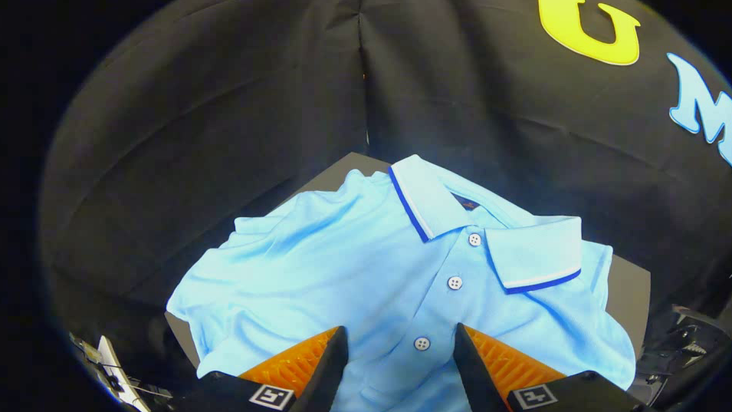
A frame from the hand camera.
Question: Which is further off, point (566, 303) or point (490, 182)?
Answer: Point (490, 182)

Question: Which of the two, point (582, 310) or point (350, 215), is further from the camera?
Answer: Point (350, 215)

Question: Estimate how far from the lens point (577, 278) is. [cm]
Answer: About 12.1 centimetres

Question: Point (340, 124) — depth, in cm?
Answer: About 75.8 centimetres

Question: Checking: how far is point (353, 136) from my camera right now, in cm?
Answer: About 81.6 centimetres

